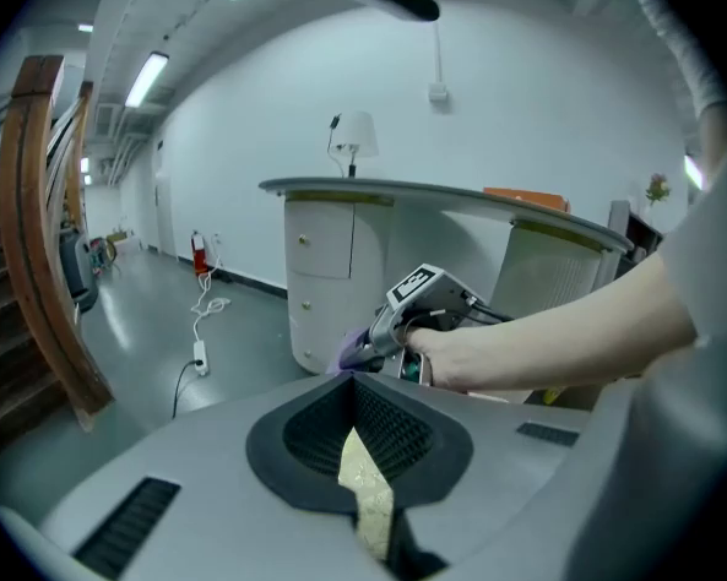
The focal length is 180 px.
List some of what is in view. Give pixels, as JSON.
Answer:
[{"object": "wooden stair rail", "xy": [36, 213]}]

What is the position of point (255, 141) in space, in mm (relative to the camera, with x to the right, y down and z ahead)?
(-738, -1034, 953)

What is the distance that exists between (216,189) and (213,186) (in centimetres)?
5.0

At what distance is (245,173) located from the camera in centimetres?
106.7

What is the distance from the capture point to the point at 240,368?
0.71 metres

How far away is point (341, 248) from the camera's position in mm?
520

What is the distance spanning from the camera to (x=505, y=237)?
73.6 centimetres

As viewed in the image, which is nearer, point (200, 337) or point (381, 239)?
point (381, 239)

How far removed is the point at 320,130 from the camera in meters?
0.82

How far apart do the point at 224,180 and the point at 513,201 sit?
1.81 m

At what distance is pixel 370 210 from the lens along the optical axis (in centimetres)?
51.1

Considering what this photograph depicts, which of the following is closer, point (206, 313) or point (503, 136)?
point (503, 136)

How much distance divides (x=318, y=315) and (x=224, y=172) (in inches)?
59.66

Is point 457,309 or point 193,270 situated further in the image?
point 193,270

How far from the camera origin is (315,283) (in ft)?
1.84

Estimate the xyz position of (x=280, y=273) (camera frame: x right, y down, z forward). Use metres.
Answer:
(-0.603, -0.118, 1.270)

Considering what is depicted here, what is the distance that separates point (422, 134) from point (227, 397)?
141.6cm

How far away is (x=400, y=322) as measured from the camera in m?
0.19
